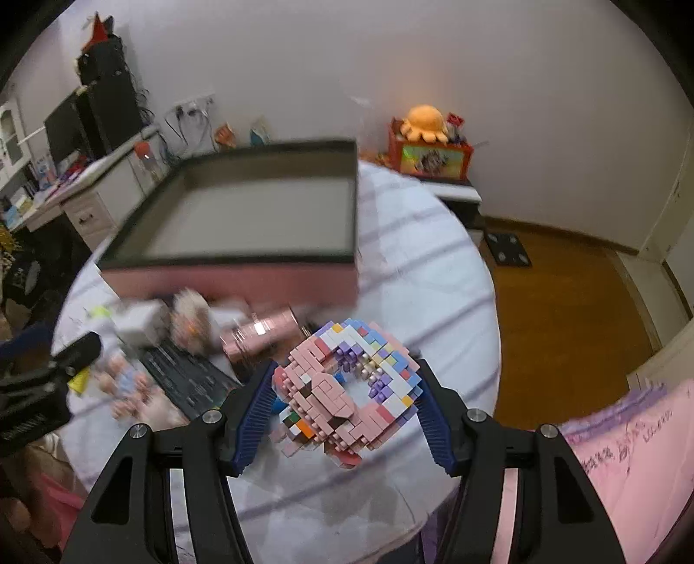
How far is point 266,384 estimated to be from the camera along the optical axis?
9.9 centimetres

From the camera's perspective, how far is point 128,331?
182 mm

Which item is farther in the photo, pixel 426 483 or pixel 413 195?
pixel 413 195

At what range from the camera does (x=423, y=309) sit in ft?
0.721

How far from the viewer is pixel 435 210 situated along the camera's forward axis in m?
0.304

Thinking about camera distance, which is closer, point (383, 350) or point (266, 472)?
point (383, 350)

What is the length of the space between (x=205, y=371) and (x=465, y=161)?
1.095m

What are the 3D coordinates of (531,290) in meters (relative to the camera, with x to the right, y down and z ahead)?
(0.961, -0.033, 1.109)

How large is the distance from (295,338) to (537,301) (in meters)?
1.340

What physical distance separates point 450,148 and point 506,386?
0.933m

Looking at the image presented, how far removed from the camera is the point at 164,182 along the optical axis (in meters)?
0.298

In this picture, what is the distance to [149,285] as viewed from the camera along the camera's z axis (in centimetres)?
21.6

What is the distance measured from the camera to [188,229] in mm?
298

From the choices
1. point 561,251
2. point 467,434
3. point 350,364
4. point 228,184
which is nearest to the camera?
point 467,434

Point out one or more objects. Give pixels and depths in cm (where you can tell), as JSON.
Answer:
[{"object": "pink block donut", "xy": [347, 386]}, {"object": "striped round table", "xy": [434, 269], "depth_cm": 24.6}]

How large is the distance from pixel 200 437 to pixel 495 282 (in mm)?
1334

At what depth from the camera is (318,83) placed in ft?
2.757

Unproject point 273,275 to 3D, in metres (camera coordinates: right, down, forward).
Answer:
(-0.052, -0.017, 0.200)
